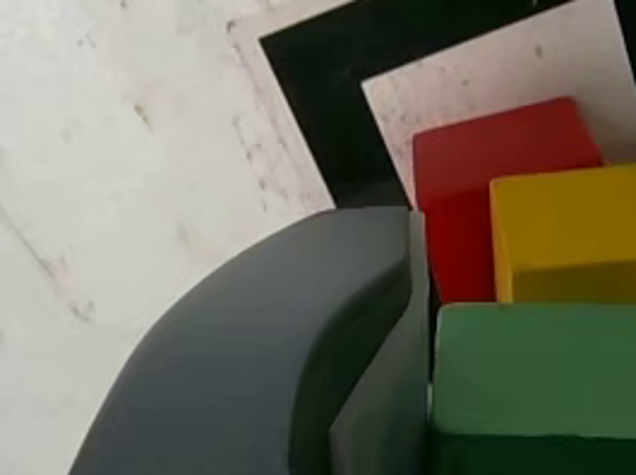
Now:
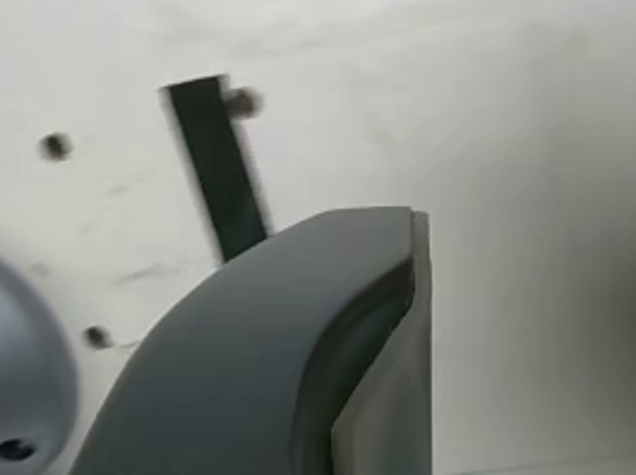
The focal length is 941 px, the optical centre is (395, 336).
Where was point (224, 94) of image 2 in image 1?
out of view
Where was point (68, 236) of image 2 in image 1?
out of view
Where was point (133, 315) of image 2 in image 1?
out of view
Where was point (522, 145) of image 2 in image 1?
out of view
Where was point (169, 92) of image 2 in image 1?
out of view
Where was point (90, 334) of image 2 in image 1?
out of view
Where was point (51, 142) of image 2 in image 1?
out of view
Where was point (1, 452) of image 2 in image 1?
out of view
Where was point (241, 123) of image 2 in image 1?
out of view
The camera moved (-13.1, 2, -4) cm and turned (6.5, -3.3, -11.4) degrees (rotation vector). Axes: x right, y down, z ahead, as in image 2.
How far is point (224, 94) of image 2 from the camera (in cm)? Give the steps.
Match in image 1: out of view, so can't triangulate
Estimated depth ~ 28.9 cm
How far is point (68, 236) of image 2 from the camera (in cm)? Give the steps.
Match in image 1: out of view, so can't triangulate
Estimated depth ~ 31.7 cm
